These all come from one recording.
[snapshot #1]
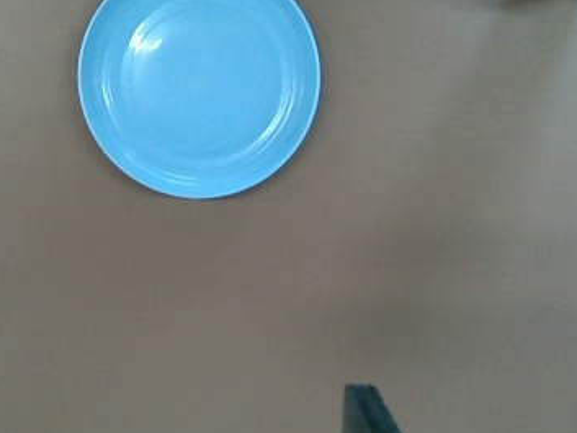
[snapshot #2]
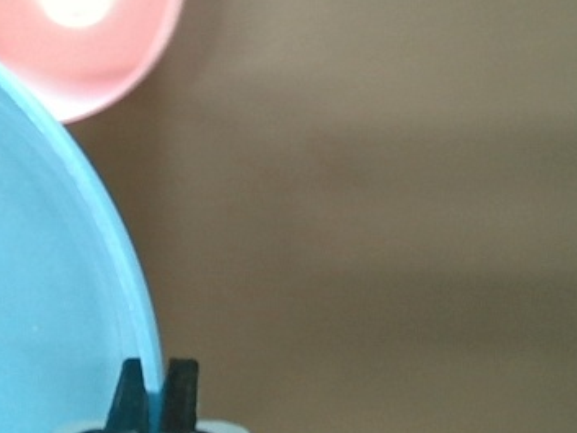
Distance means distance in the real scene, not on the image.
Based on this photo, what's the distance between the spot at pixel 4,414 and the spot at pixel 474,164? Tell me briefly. About 23.0 cm.
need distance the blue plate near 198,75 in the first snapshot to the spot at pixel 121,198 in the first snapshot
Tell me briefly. Best guess: 12.6 cm.
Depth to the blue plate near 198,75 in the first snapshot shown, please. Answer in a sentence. The blue plate near 198,75 in the first snapshot shown sits about 52.7 cm away.
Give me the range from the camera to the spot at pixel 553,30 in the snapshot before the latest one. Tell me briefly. About 55.8 cm from the camera.
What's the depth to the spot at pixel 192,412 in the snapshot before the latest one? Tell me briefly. 58.6 cm.
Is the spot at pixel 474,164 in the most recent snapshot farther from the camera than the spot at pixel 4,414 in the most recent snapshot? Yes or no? yes
